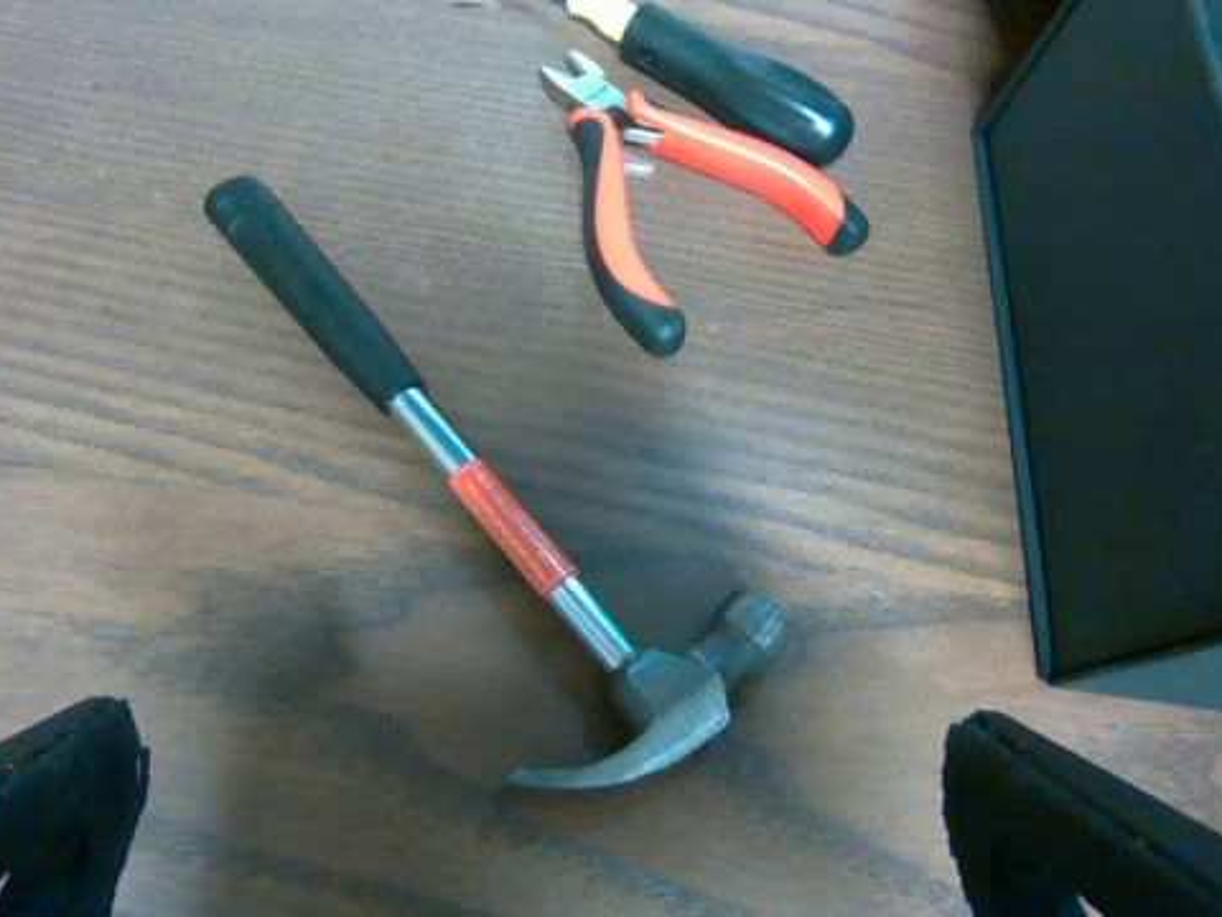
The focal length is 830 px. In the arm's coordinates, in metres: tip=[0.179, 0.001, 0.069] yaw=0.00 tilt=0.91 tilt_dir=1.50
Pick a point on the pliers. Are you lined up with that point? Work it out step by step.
Pliers: pixel (619, 115)
Where the gripper would land if lowered vertically: (507, 799)
Error right in the picture: about 0.027 m
Error up in the picture: about 0.185 m
Picture right, in the arm's axes = (cos(yaw), sin(yaw)) = (cos(0.00), sin(0.00)) = (1.000, 0.000)
Picture up, in the arm's axes = (-sin(yaw), cos(yaw)) = (0.000, 1.000)
Move = error right * picture right + error up * picture up = 0.027 * (1.000, 0.000) + 0.185 * (0.000, 1.000) = (0.027, 0.185) m
Target = tip + move = (0.179, 0.001) + (0.027, 0.185) = (0.206, 0.186) m
Distance to move = sqrt(0.027^2 + 0.185^2) = 0.187 m
Lined up (within 0.02 m)? 0.187 >= 0.02, so no
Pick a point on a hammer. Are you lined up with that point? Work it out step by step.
Hammer: pixel (670, 686)
Where the gripper would land if lowered vertically: (507, 799)
Error right in the picture: about 0.031 m
Error up in the picture: about 0.020 m
Picture right, in the arm's axes = (cos(yaw), sin(yaw)) = (cos(0.00), sin(0.00)) = (1.000, 0.000)
Picture up, in the arm's axes = (-sin(yaw), cos(yaw)) = (0.000, 1.000)
Move = error right * picture right + error up * picture up = 0.031 * (1.000, 0.000) + 0.020 * (0.000, 1.000) = (0.031, 0.020) m
Target = tip + move = (0.179, 0.001) + (0.031, 0.020) = (0.210, 0.021) m
Distance to move = sqrt(0.031^2 + 0.020^2) = 0.037 m
Lined up (within 0.02 m)? 0.037 >= 0.02, so no
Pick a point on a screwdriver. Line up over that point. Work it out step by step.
Screwdriver: pixel (749, 90)
Where the gripper would land if lowered vertically: (507, 799)
Error right in the picture: about 0.065 m
Error up in the picture: about 0.194 m
Picture right, in the arm's axes = (cos(yaw), sin(yaw)) = (cos(0.00), sin(0.00)) = (1.000, 0.000)
Picture up, in the arm's axes = (-sin(yaw), cos(yaw)) = (0.000, 1.000)
Move = error right * picture right + error up * picture up = 0.065 * (1.000, 0.000) + 0.194 * (0.000, 1.000) = (0.065, 0.194) m
Target = tip + move = (0.179, 0.001) + (0.065, 0.194) = (0.244, 0.195) m
Distance to move = sqrt(0.065^2 + 0.194^2) = 0.205 m
Lined up before moving (within 0.02 m)? 0.205 >= 0.02, so no
